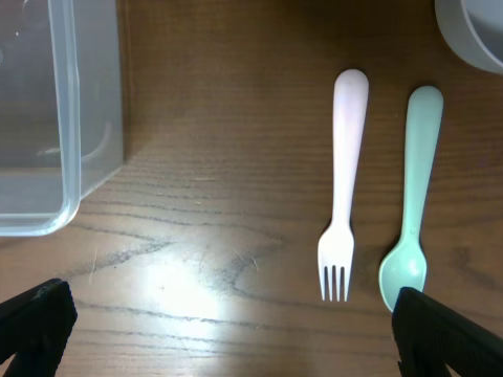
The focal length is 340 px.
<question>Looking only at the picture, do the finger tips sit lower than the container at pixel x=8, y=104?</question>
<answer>yes</answer>
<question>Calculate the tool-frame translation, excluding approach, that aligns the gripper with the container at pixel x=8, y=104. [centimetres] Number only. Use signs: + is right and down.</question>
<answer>(-15.5, -2.6)</answer>
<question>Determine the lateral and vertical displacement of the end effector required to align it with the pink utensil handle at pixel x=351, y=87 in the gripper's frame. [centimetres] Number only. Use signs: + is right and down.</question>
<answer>(7.9, -3.9)</answer>
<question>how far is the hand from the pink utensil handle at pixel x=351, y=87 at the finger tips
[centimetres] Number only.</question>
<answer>17.8</answer>
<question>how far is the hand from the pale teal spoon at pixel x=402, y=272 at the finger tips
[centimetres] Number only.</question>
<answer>19.8</answer>
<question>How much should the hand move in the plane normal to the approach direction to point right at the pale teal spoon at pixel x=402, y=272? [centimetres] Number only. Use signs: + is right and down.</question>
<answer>(12.5, 8.7)</answer>
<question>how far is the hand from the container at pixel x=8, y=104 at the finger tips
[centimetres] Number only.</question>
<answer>22.8</answer>
